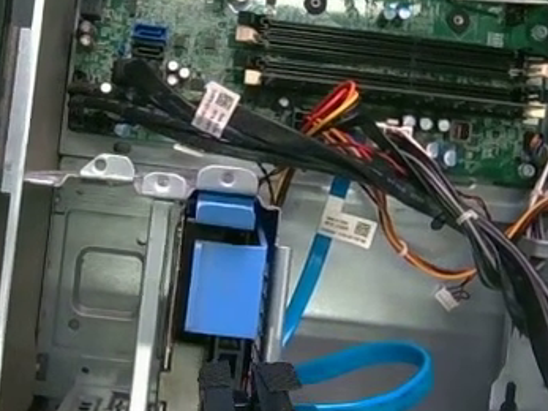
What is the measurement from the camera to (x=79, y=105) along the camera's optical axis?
0.276m

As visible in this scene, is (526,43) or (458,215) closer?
(458,215)

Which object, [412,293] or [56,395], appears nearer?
[56,395]

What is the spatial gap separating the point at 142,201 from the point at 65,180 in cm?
14.9

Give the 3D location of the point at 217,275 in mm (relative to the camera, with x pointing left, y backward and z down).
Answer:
(17, -181, 20)

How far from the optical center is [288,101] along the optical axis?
0.318 meters

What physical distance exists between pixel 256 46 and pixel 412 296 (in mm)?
158

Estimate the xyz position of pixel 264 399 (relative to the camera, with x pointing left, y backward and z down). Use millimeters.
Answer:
(2, -141, 42)

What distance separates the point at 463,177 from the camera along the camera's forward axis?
33.8 cm

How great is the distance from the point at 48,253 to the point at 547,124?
0.272 m

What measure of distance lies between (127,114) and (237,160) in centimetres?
5.4

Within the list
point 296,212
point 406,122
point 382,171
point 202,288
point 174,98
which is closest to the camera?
point 202,288

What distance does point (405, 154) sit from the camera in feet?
0.929

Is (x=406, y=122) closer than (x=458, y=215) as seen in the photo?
No

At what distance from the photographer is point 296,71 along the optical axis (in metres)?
0.311

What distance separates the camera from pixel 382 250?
0.349m

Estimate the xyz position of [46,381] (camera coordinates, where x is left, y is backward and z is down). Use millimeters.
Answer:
(119, -325, 92)

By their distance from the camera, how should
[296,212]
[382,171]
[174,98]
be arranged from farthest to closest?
[296,212]
[382,171]
[174,98]

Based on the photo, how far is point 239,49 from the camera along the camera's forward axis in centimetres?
31.3

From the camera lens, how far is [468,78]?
32.7cm

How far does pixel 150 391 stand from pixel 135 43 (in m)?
0.183

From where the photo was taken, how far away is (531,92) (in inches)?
12.66

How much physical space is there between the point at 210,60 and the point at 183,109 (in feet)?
0.241
